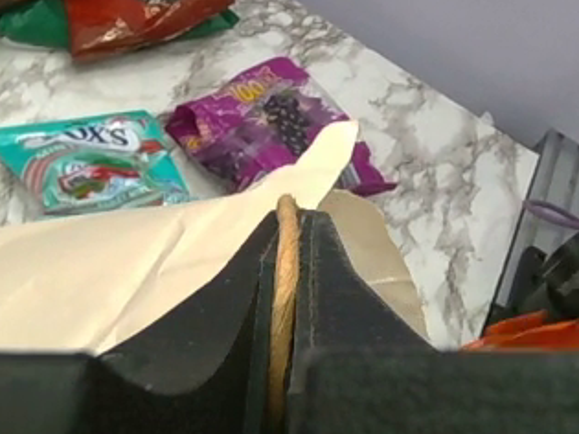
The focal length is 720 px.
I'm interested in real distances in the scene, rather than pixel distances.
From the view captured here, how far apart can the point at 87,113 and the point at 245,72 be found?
0.487ft

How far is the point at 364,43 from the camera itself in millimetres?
887

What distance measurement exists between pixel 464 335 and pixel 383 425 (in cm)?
63.2

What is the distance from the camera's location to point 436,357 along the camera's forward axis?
3.4 cm

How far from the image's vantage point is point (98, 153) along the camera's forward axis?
56.8 centimetres

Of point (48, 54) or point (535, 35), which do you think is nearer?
point (48, 54)

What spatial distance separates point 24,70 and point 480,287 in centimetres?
46.0

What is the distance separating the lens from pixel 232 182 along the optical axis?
24.22 inches

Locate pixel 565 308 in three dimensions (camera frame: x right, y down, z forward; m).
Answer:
(0.225, 0.074, 0.585)

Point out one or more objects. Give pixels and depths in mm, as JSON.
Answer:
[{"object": "purple pouch", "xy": [267, 118], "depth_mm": 628}]

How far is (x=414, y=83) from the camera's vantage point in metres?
0.831

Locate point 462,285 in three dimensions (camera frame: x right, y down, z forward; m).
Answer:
(0.161, 0.063, 0.672)

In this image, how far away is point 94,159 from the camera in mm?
549

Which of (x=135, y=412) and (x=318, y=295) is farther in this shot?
(x=318, y=295)

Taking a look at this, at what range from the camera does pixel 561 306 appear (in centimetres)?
59.1

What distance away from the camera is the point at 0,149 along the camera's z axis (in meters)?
0.578
